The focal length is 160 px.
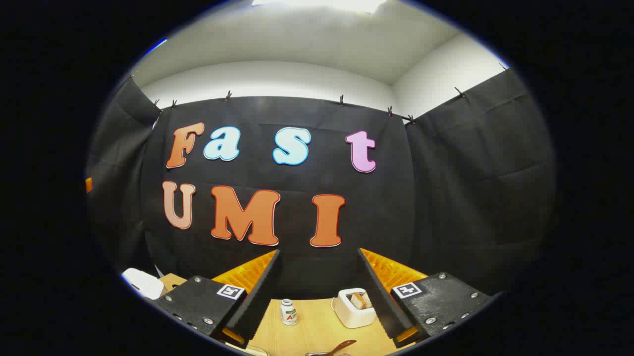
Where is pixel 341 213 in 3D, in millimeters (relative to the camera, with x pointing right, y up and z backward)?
(121, -189, -804)

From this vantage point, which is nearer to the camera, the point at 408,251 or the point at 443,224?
the point at 443,224

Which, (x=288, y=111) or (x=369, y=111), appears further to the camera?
(x=369, y=111)

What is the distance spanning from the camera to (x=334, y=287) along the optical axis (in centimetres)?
71.7

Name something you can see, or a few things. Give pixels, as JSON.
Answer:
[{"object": "chopstick holder", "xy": [352, 309]}, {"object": "brown spoon-shaped utensil", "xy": [342, 346]}, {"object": "small white bottle", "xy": [289, 312]}, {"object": "rice cooker", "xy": [142, 283]}]

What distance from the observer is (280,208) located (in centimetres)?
74.6

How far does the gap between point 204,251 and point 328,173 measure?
85.9 centimetres

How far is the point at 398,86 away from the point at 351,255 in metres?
2.367

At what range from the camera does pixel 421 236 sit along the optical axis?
0.734m

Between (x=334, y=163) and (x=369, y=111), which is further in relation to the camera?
(x=369, y=111)

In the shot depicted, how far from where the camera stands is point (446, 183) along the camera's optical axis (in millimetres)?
666

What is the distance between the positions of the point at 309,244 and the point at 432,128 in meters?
1.097

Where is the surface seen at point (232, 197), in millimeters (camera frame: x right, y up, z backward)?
(-422, -88, -698)

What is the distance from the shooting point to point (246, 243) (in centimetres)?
68.4

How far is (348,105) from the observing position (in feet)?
3.105

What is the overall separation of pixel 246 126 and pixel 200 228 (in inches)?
27.38

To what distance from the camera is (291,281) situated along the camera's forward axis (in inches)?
27.01

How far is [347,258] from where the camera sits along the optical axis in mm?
764
